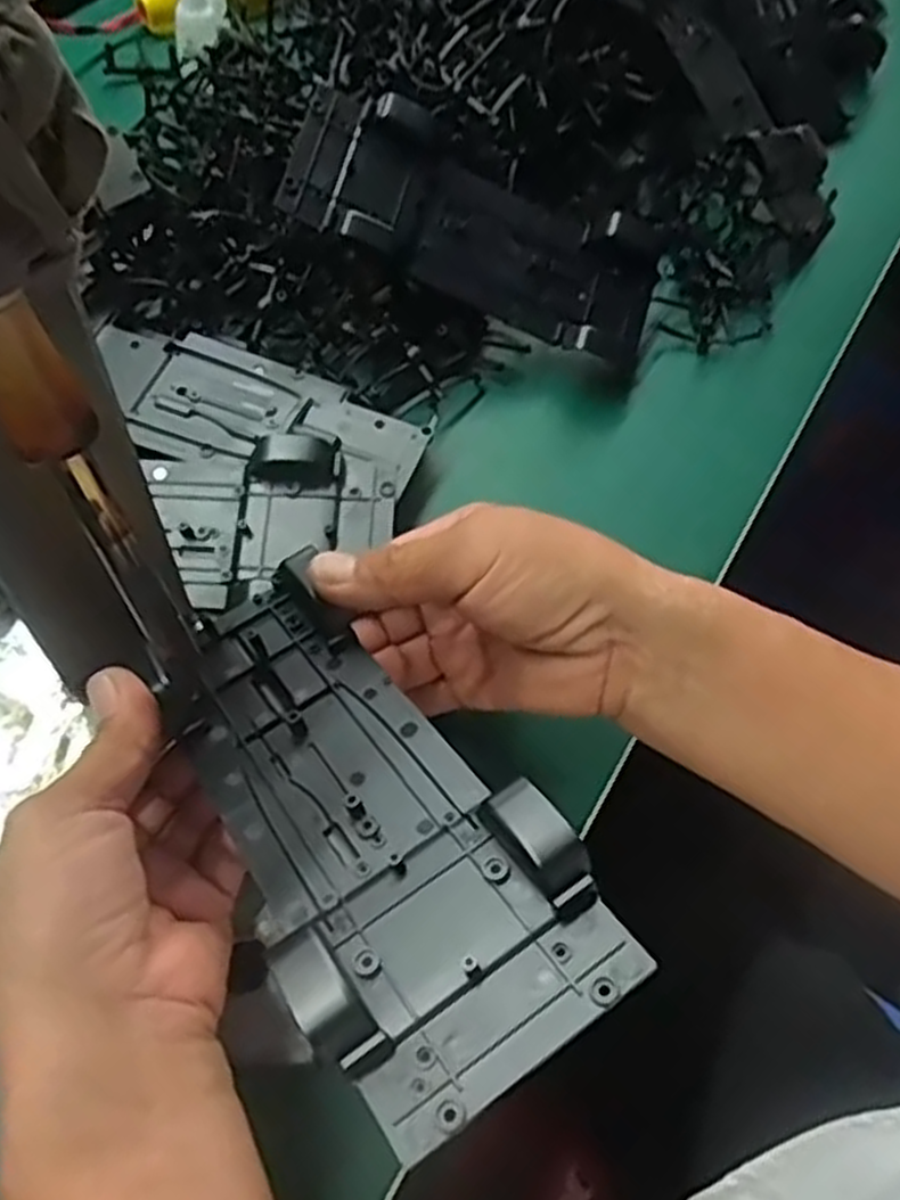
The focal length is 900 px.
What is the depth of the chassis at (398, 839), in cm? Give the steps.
Endpoints: (196, 614), (547, 1057)
Actual span ~ 16.6 cm
Span in pixels = sqrt((547 - 196)**2 + (1057 - 614)**2) = 565 px
Depth = focal length * actual span / span in pixels = 900 * 16.6 / 565 = 26.4 cm
